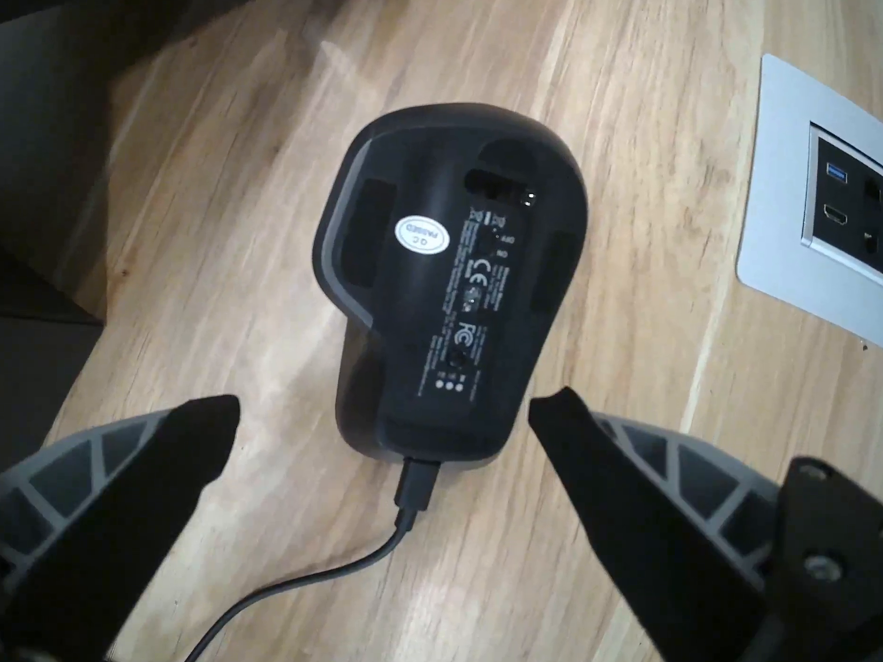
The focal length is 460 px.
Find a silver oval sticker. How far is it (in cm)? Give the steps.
Location: (419, 234)
Endpoints: (395, 227), (448, 242)
Apparent size = √((448 − 395)² + (242 − 227)²) = 55 px
Physical size ≈ 1.6 cm
Distance = focal length × physical size ÷ apparent size = 460 × 1.6 ÷ 55 = 13.4 cm
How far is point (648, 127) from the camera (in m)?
0.185
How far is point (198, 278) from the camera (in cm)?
18.2
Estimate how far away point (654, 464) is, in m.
0.074
